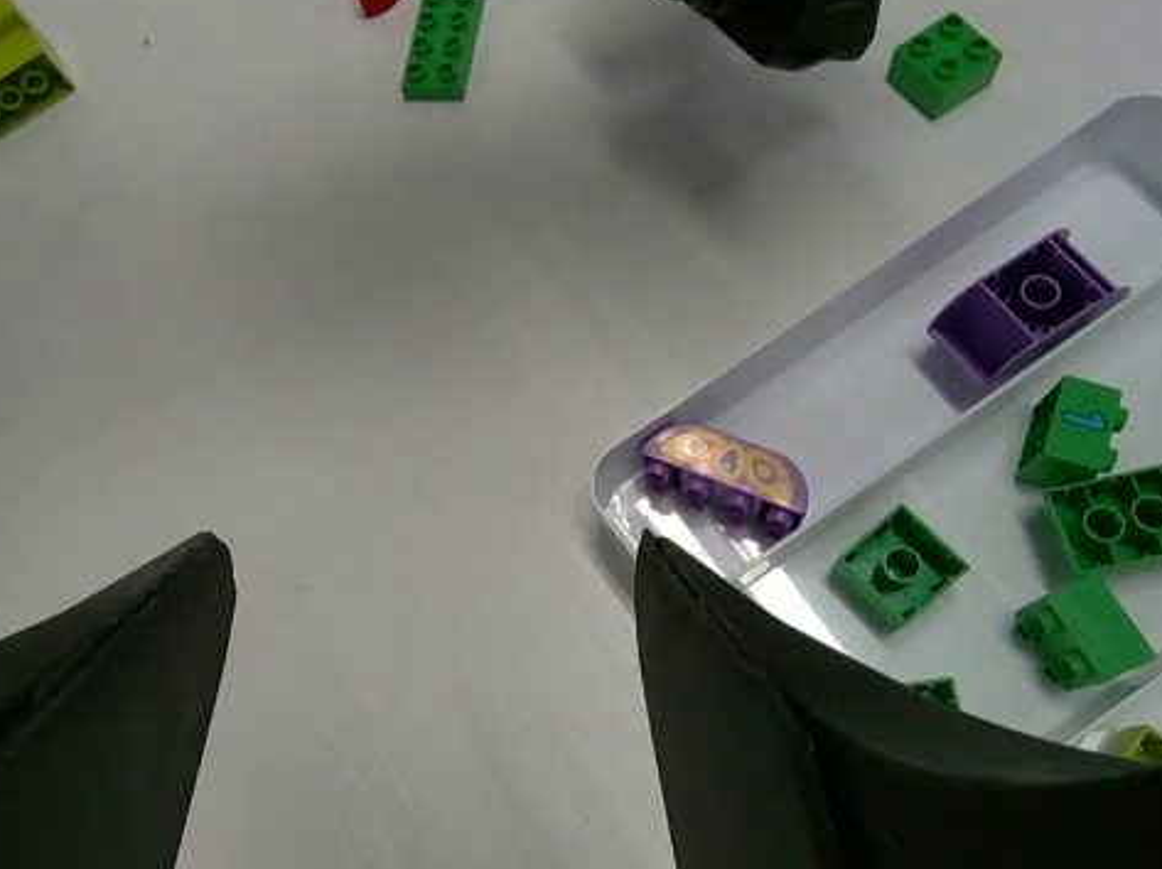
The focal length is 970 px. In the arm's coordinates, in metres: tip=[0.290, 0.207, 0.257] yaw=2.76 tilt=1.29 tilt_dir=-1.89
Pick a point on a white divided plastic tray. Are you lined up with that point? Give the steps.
White divided plastic tray: at (851, 389)
Going straight down, the gripper lands at: (575, 733)
Gap right in the image: about 0.118 m
Gap up in the image: about 0.131 m
Image right, in the arm's axes = (cos(yaw), sin(yaw)) = (cos(2.76), sin(2.76)) = (-0.928, 0.372)
Image up, in the arm's axes = (-sin(yaw), cos(yaw)) = (-0.372, -0.928)
Move = gap right * image right + gap up * image up = 0.118 * (-0.928, 0.372) + 0.131 * (-0.372, -0.928) = (-0.158, -0.078) m
Target = tip + move = (0.290, 0.207) + (-0.158, -0.078) = (0.132, 0.129) m
Length of the move = sqrt((-0.158)^2 + (-0.078)^2) = 0.176 m
Lined up (within 0.02 m)? 0.176 >= 0.02, so no
